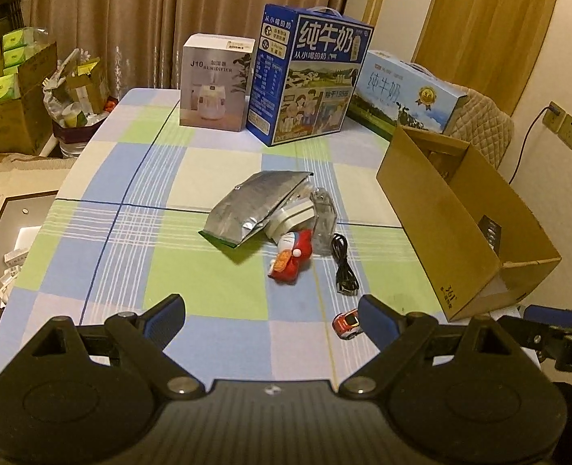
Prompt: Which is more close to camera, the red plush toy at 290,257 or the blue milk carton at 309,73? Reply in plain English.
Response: Between the blue milk carton at 309,73 and the red plush toy at 290,257, the nearer to the camera turns out to be the red plush toy.

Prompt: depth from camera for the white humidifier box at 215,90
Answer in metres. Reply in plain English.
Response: The camera is separated from the white humidifier box at 215,90 by 0.545 m.

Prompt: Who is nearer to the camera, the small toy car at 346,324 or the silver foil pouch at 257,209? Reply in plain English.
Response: Of the small toy car at 346,324 and the silver foil pouch at 257,209, the camera is closer to the small toy car.

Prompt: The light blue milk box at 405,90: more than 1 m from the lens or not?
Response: No.

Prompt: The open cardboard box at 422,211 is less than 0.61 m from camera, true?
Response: Yes.

